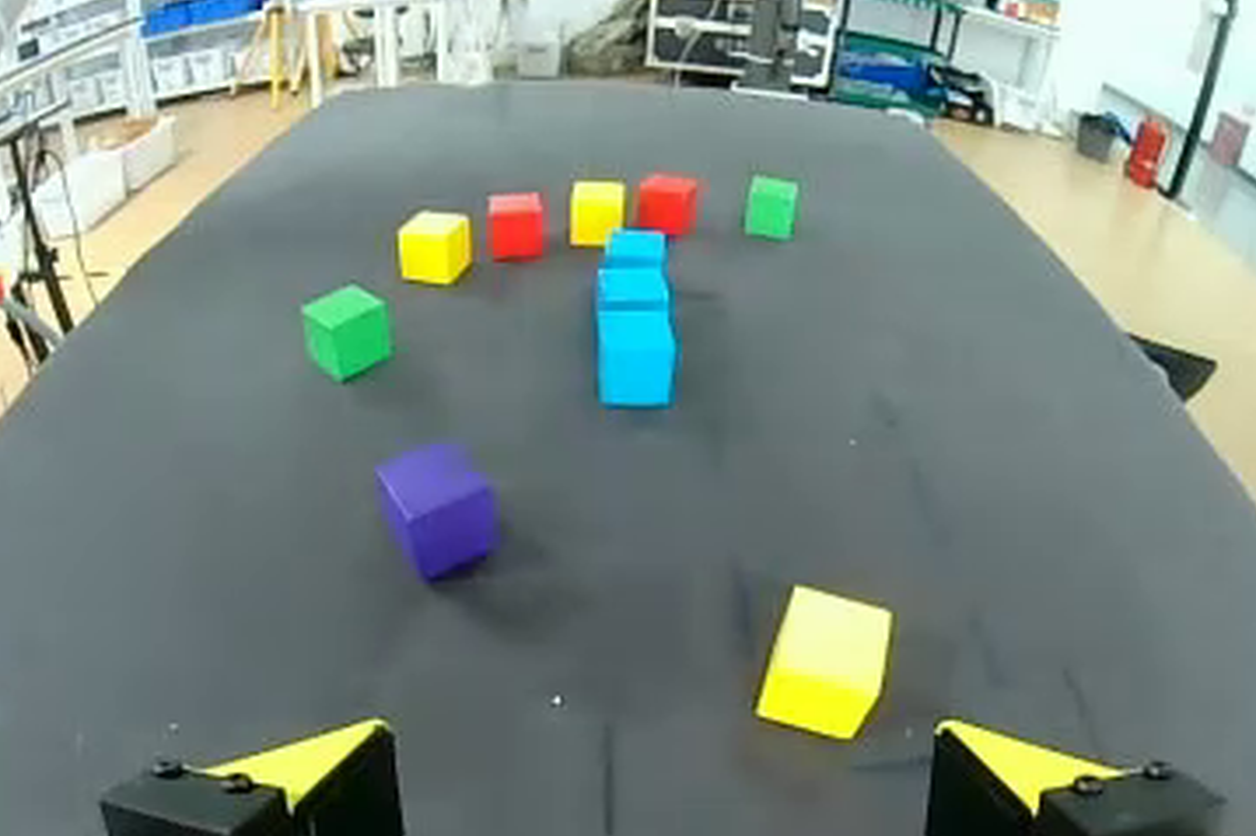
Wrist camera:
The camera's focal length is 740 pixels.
In reality, the yellow cube is 3.2 cm wide.
In this image, the depth of the yellow cube is roughly 19.5 cm.
